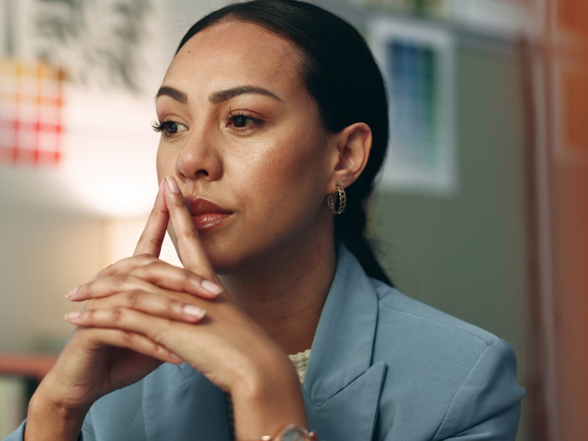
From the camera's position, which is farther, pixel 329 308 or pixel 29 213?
pixel 29 213

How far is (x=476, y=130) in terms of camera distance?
3728 mm

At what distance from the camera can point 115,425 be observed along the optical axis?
3.79 ft

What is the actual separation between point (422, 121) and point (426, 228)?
499mm

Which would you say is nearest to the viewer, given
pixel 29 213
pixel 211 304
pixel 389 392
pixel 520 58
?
pixel 211 304

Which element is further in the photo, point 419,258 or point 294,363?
point 419,258

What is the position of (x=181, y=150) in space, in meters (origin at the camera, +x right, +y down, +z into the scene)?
(-0.16, -0.10, 1.11)

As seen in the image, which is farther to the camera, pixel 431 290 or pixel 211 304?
pixel 431 290

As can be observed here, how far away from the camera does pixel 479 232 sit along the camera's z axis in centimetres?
376

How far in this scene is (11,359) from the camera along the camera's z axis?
2.46 meters

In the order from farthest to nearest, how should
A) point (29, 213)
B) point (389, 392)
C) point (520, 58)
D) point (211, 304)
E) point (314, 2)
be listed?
point (520, 58) > point (314, 2) > point (29, 213) > point (389, 392) > point (211, 304)

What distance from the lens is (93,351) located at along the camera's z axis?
38.0 inches

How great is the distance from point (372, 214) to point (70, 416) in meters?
0.99

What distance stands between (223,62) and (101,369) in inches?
18.6

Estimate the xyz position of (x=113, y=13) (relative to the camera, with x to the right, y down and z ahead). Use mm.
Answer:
(-682, -785, 2851)

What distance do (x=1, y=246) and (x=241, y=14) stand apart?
5.59 feet

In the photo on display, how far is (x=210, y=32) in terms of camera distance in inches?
46.5

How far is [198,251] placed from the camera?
1.00m

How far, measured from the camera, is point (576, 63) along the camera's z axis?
2.29 meters

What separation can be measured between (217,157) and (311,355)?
33 centimetres

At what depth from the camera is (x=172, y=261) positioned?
2689 millimetres

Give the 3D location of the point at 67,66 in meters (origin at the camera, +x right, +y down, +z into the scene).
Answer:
(-0.83, -0.56, 2.75)

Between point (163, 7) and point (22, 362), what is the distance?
144 cm
